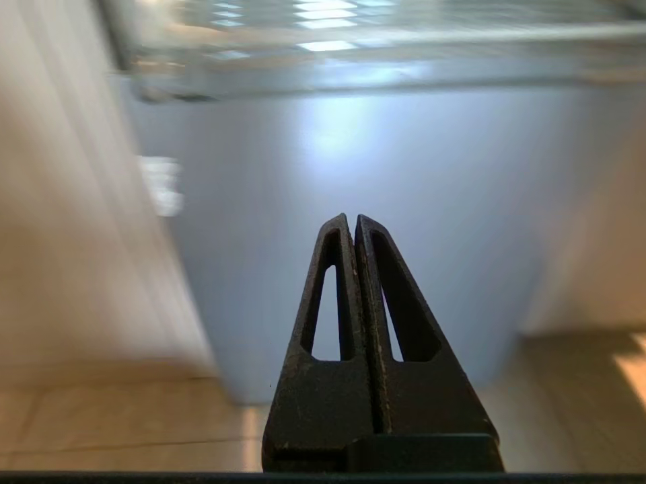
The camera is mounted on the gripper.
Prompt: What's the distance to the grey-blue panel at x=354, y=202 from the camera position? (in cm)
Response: 59.3 centimeters or so.

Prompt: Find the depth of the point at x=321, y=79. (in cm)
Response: The camera is 47.1 centimeters from the point at x=321, y=79.

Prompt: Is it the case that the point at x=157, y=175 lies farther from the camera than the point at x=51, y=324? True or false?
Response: false

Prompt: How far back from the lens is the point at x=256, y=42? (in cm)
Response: 50.0 centimeters or so.

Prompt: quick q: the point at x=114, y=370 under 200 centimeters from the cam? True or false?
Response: true

